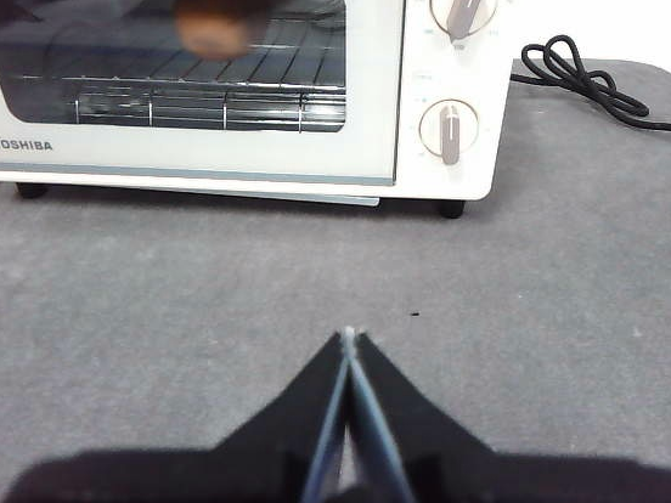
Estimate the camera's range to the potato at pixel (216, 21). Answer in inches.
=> 12.5 inches
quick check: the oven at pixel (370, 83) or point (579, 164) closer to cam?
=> the oven at pixel (370, 83)
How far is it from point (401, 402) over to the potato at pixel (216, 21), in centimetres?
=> 28.5 centimetres
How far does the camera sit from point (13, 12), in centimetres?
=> 32.3 centimetres
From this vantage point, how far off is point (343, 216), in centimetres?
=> 39.9 centimetres
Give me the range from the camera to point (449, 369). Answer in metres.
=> 0.281 metres
